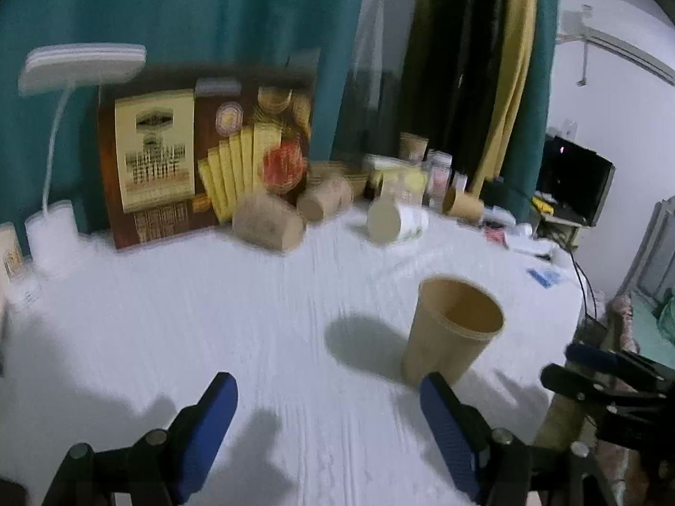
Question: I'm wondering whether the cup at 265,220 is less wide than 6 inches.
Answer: yep

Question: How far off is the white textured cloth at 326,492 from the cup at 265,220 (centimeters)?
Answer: about 31.6 centimeters

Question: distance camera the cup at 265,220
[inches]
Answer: about 14.5 inches

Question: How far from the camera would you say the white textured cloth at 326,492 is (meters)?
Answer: about 0.161 meters

